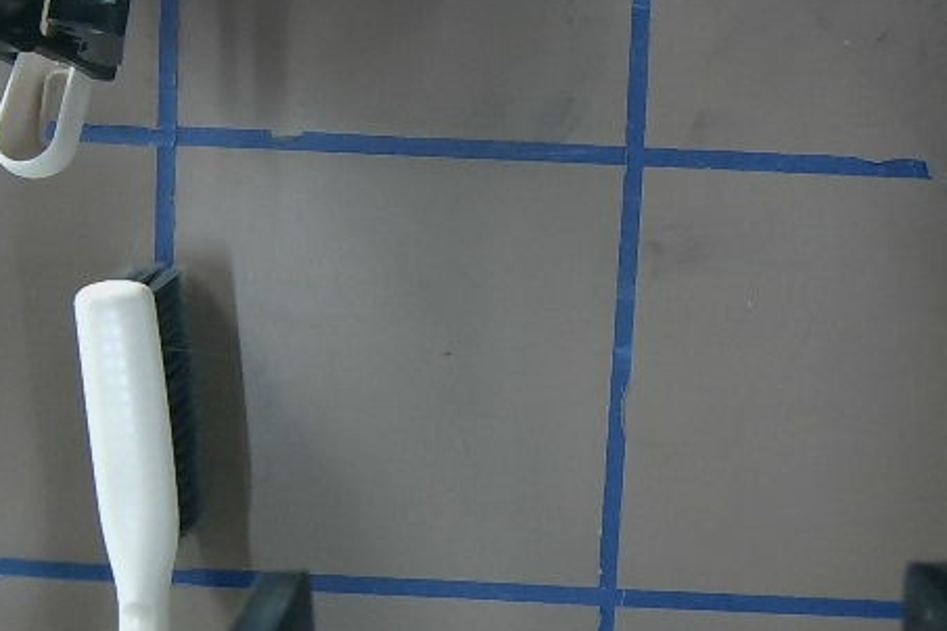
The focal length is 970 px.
<question>How far must I translate sideways so my jaws align with the white brush near (116, 310)?</question>
<answer>Left: 20.9 cm</answer>
<question>Measured only along the gripper's pointing direction, how far away from the fingertips is the white brush near (116, 310)?</question>
<answer>29.7 cm</answer>
